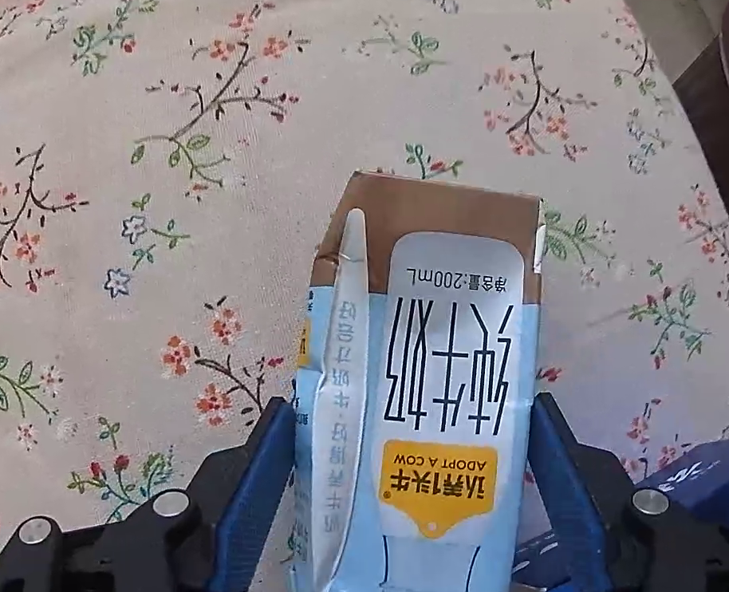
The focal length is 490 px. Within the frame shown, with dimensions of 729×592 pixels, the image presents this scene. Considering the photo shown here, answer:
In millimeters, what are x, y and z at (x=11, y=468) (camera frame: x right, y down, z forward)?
(-120, 57, 125)

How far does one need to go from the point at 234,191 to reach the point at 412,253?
0.07 meters

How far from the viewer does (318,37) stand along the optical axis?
0.17 metres

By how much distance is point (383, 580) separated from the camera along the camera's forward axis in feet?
0.31

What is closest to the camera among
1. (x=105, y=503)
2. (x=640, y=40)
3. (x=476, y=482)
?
(x=476, y=482)

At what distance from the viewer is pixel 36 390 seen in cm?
13.2

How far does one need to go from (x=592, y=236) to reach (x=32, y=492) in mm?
217

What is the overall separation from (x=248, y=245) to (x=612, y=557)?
0.424 feet

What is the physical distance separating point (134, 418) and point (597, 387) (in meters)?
0.15

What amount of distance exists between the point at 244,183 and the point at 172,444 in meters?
0.09

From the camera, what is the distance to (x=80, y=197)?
147 mm

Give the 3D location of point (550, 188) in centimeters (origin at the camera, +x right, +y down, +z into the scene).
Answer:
(6.8, -4.0, 16.9)

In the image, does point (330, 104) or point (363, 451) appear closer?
point (363, 451)

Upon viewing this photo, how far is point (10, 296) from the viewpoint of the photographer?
0.449 feet

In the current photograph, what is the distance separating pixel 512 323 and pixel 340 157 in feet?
0.28

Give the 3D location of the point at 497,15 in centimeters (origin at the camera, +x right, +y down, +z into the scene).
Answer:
(5.6, -12.4, 18.5)

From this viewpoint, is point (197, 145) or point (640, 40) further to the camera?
point (640, 40)

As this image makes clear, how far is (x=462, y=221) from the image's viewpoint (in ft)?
0.37

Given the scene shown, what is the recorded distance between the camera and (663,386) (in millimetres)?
158

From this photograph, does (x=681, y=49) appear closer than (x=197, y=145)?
No

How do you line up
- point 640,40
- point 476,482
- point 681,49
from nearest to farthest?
1. point 476,482
2. point 640,40
3. point 681,49

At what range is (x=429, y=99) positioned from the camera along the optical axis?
0.17 metres

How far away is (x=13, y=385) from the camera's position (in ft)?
0.43
